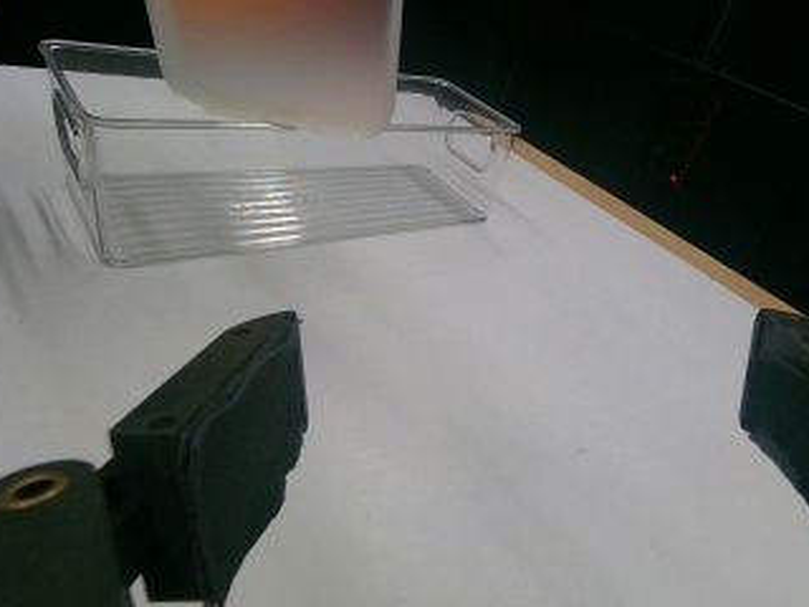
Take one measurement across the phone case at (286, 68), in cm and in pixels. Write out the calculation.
True span ~ 7.6 cm
Edge pixels: (160, 68), (398, 68)
Span in pixels = 398 - 160 = 238 px
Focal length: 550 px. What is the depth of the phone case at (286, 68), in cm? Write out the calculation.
Distance from the camera = focal length * true span / span in pixels = 550 * 7.6 / 238 = 17.6 cm
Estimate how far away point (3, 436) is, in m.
0.182
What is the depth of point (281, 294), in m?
0.281
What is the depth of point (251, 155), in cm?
36.6
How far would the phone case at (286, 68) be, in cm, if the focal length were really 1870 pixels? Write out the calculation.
Distance from the camera = focal length * true span / span in pixels = 1870 * 7.6 / 238 = 59.7 cm
